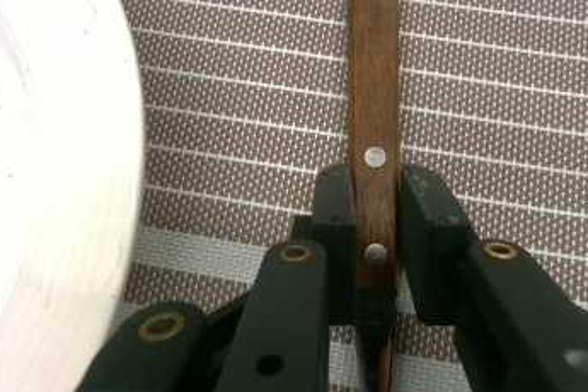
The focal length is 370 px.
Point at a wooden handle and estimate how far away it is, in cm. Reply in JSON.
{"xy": [380, 98], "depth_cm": 9.5}
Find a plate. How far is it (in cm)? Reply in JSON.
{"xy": [63, 89], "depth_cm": 8.8}
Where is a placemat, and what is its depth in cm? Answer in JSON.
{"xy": [508, 72], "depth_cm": 11.9}
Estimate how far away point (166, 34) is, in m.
0.124
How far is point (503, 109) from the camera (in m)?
0.117
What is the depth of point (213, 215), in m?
0.113
